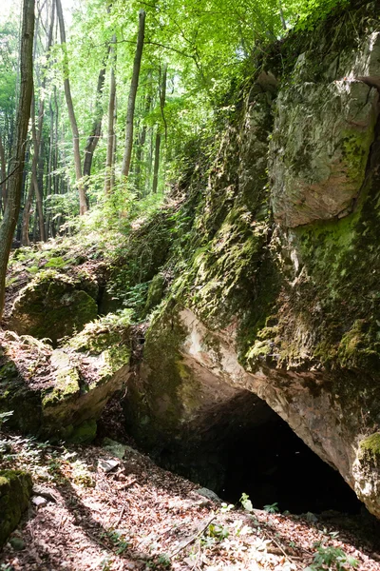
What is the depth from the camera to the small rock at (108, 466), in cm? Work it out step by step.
Opposite edges: (97, 465), (119, 466)
True size across the line of sight ≈ 30.0 cm
Size in pixels = √((119 − 97)² + (466 − 465)²) = 22 px
Focal length ≈ 370 px
Depth = focal length × true size ÷ size in pixels = 370 × 30.0 ÷ 22 = 504.5 cm
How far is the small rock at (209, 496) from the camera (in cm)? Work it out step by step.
Opposite edges: (196, 489), (220, 502)
True size across the line of sight ≈ 39.9 cm
Size in pixels = √((220 − 196)² + (502 − 489)²) = 27 px
Depth = focal length × true size ÷ size in pixels = 370 × 39.9 ÷ 27 = 546.8 cm
